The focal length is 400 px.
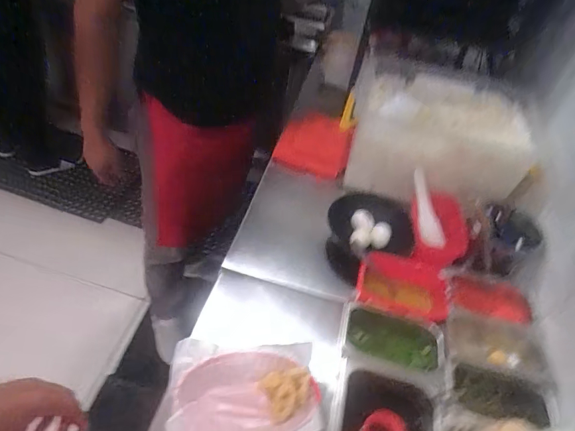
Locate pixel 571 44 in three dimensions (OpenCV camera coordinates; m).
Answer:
(0.617, -0.373, 0.911)

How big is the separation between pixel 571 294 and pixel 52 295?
5.987 ft

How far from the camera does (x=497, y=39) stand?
1200mm

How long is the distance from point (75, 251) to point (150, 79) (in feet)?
4.193

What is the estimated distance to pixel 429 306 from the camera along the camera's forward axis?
0.739 metres

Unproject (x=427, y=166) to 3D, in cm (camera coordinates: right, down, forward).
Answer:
(31.6, -11.2, 93.2)

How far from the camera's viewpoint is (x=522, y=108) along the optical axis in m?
0.992

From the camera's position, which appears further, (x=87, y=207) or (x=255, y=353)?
(x=87, y=207)

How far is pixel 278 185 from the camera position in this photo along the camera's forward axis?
1.161 metres

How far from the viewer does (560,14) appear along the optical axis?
0.904 m

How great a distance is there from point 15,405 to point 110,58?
0.586 metres

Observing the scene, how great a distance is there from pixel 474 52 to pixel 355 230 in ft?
2.429

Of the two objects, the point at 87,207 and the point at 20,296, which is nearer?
the point at 20,296

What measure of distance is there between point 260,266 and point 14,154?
1848 mm

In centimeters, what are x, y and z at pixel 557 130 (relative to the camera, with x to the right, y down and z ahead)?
(62.8, -19.8, 97.4)

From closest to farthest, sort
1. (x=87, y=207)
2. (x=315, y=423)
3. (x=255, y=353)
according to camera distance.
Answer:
(x=315, y=423), (x=255, y=353), (x=87, y=207)

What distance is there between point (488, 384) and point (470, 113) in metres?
0.637

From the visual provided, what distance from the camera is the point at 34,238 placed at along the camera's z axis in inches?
70.31

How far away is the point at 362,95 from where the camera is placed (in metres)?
1.014

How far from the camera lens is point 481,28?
1183 millimetres

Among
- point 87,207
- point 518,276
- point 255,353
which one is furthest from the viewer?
point 87,207

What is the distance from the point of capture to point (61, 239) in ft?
5.813

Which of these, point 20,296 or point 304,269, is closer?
point 304,269
